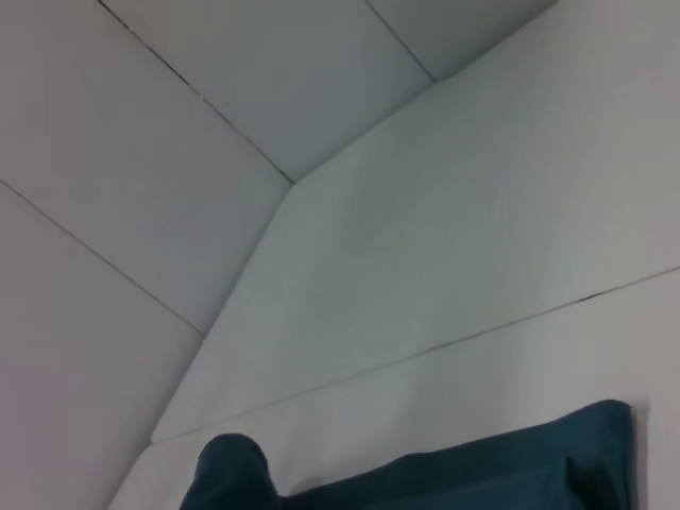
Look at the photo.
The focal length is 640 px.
<question>camera to the blue shirt at (499, 474) distance pls
Answer in a sentence.</question>
<answer>From the viewpoint of this photo, the blue shirt at (499, 474) is 38.4 cm away.</answer>
<question>Depth of the white table panels at (425, 351) from the viewer? Answer in a sentence.</question>
<answer>The white table panels at (425, 351) lie at roughly 54.8 cm from the camera.</answer>
<question>Camera-to-spot at pixel (595, 396) range? Answer in a sentence.</question>
<answer>In camera coordinates, the spot at pixel (595, 396) has a depth of 38.4 cm.</answer>
<question>Depth of the spot at pixel (177, 464) from the viewer? Answer in a sentence.</question>
<answer>From the lens, the spot at pixel (177, 464) is about 77.5 cm away.</answer>
<question>how far between the blue shirt at (499, 474) and the white table panels at (425, 351)
Answer in a sentence.</question>
<answer>The direct distance between the blue shirt at (499, 474) and the white table panels at (425, 351) works out to 17.2 cm.</answer>
